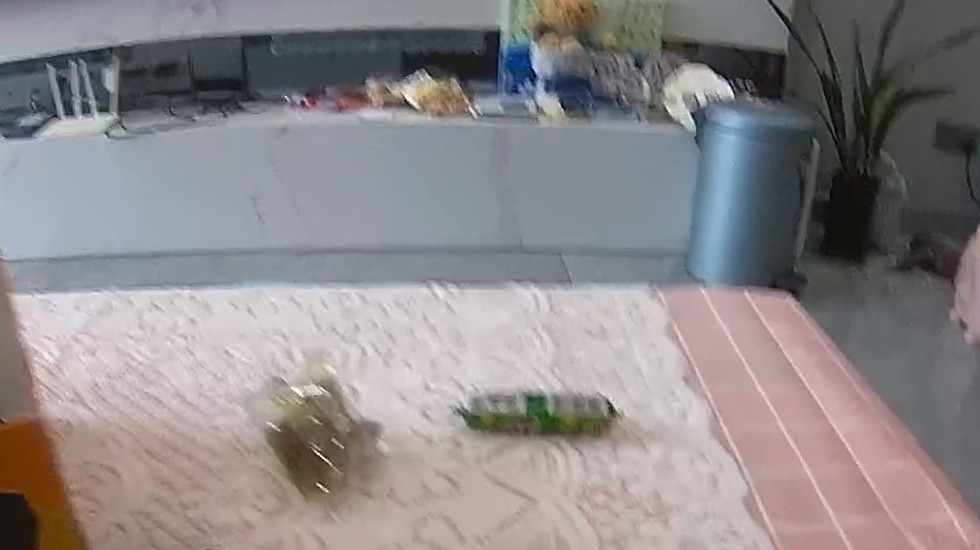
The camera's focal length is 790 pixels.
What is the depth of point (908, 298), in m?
1.719
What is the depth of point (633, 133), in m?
1.710
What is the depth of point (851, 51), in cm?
186.8
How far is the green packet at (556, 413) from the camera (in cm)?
45.3
